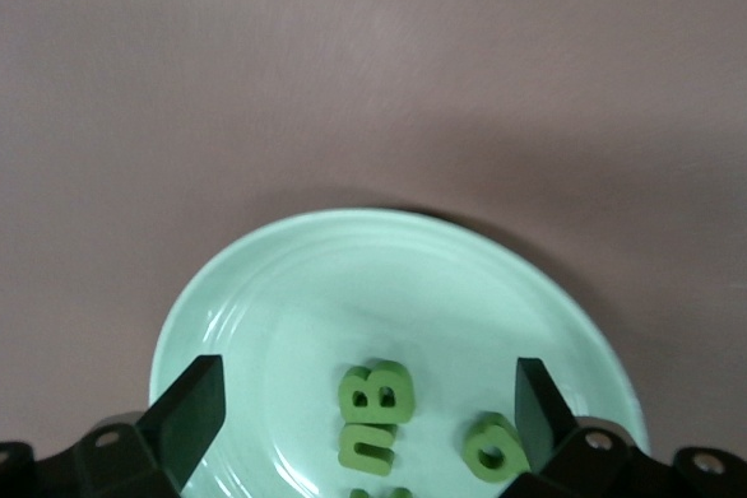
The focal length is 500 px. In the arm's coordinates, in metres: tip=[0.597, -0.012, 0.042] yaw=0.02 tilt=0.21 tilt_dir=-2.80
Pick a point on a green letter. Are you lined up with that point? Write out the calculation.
Green letter: pixel (375, 396)
Going straight down, the gripper lands at: (396, 330)
Offset right in the picture ≈ -0.009 m
Offset up in the picture ≈ -0.026 m
Picture right, in the arm's axes = (cos(yaw), sin(yaw)) = (cos(0.02), sin(0.02)) = (1.000, 0.020)
Picture up, in the arm's axes = (-sin(yaw), cos(yaw)) = (-0.020, 1.000)
Move = offset right × picture right + offset up × picture up = -0.009 × (1.000, 0.020) + (-0.026) × (-0.020, 1.000) = (-0.008, -0.026) m
Target = tip + move = (0.597, -0.012) + (-0.008, -0.026) = (0.589, -0.038) m
Length of the move = √((-0.008)² + (-0.026)²) = 0.027 m
Lined up (within 0.02 m)? 0.027 ≥ 0.02, so no
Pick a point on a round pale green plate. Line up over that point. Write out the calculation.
Round pale green plate: pixel (324, 293)
Going straight down, the gripper lands at: (396, 330)
Offset right in the picture ≈ -0.031 m
Offset up in the picture ≈ 0.015 m
Picture right, in the arm's axes = (cos(yaw), sin(yaw)) = (cos(0.02), sin(0.02)) = (1.000, 0.020)
Picture up, in the arm's axes = (-sin(yaw), cos(yaw)) = (-0.020, 1.000)
Move = offset right × picture right + offset up × picture up = -0.031 × (1.000, 0.020) + 0.015 × (-0.020, 1.000) = (-0.031, 0.014) m
Target = tip + move = (0.597, -0.012) + (-0.031, 0.014) = (0.566, 0.002) m
Length of the move = √((-0.031)² + 0.014²) = 0.034 m
Lined up to begin with (within 0.02 m)? 0.034 ≥ 0.02, so no
